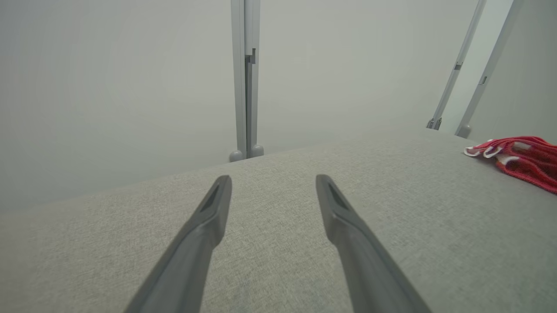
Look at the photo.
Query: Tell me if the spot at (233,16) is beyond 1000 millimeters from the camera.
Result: No
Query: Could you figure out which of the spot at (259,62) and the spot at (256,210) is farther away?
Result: The spot at (259,62)
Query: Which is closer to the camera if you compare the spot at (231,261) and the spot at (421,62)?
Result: The spot at (231,261)
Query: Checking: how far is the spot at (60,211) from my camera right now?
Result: 212 millimeters
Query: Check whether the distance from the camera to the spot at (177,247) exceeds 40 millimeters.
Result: Yes
